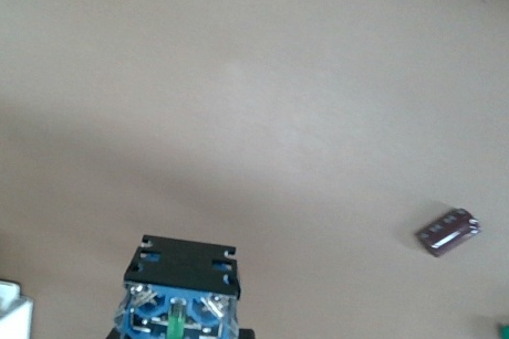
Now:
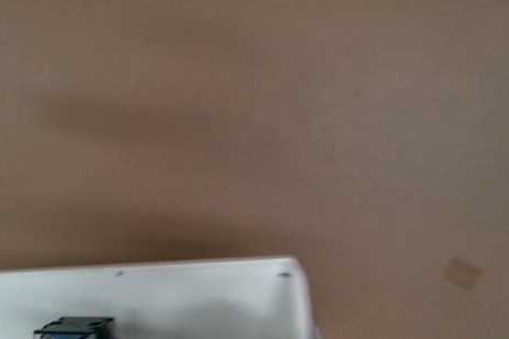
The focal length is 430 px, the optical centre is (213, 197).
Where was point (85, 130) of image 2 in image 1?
out of view
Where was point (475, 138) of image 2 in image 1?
[178, 168]
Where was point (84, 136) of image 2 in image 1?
out of view
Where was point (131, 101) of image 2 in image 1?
out of view
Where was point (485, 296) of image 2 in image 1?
hidden
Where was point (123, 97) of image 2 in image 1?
out of view
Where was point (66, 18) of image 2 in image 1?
out of view
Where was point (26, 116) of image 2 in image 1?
out of view
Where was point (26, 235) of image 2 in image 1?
out of view
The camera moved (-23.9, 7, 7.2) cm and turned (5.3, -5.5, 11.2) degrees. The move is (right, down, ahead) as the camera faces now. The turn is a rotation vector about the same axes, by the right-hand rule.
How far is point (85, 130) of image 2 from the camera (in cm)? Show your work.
Same point in image 1: out of view, so can't triangulate
Depth by eye ≈ 45.7 cm
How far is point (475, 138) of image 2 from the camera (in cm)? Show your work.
Same point in image 1: (178, 168)
Lens distortion: small
With the camera's turn undone = (178, 168) rotated by (-5.3, 5.5, -11.2) degrees = (218, 211)
Disparity in x = 218 - 475 = -257 px
Pixels from centre = 218 - 213 = 5 px
Depth = (focal length * move right - pixels from centre * move ahead) / disparity = (430 * (-23.9) - 5 * 7.2) / (-257) = (-10277 - 36) / (-257) = -10313 / (-257) = 40.1 cm
